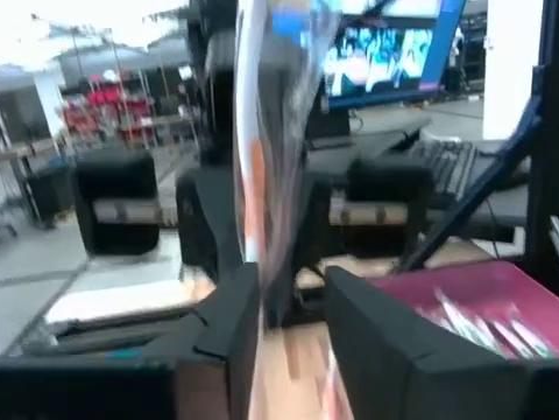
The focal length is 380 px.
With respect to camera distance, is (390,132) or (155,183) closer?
(155,183)

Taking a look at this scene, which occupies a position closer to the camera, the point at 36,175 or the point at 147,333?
the point at 147,333

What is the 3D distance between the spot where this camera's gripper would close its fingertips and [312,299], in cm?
45.2

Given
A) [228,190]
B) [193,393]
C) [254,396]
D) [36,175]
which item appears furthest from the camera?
[36,175]

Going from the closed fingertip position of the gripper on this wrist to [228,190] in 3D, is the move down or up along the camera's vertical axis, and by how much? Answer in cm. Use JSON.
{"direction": "up", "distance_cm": 2.9}

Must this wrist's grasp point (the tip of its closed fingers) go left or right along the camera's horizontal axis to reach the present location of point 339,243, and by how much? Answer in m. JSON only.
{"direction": "right", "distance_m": 0.031}

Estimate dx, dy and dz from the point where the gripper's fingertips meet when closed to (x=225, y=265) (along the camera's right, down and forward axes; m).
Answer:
(-0.026, 0.003, 0.044)

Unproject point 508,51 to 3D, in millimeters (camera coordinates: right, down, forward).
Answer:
(1870, -1292, 3188)

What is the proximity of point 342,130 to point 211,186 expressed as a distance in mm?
870

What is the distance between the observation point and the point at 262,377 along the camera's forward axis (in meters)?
0.44

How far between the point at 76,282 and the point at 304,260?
9.583 feet

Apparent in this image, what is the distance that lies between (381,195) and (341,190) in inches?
0.84

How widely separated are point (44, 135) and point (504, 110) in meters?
5.05

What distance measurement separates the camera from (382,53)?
3.024 feet

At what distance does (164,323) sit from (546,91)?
56.8 centimetres

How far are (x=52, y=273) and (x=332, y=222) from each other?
3228mm

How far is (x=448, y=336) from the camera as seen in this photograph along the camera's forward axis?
0.07 meters

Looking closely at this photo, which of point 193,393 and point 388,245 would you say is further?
point 388,245

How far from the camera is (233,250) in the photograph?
159 millimetres

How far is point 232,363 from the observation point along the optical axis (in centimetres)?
6.2

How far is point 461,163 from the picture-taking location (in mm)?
832

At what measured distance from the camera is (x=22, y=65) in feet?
14.11

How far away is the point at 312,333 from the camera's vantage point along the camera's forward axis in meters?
0.51

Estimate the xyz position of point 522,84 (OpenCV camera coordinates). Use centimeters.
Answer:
(197.8, -102.2, 318.3)

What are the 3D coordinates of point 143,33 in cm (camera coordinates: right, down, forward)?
(-175.0, -227.5, 476.2)

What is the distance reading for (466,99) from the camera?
15.168 feet

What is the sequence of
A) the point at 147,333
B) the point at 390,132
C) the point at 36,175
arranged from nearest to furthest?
1. the point at 147,333
2. the point at 390,132
3. the point at 36,175
